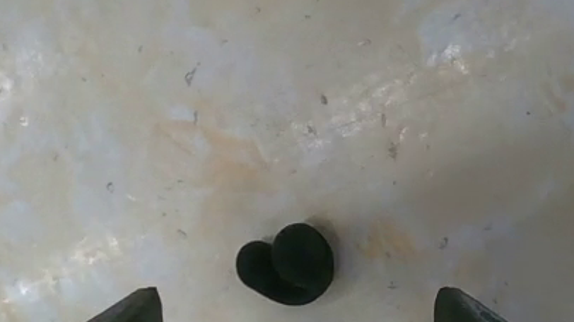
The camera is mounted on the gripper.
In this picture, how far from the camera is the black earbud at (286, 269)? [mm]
About 161 millimetres.

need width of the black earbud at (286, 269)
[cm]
About 2.5 centimetres.

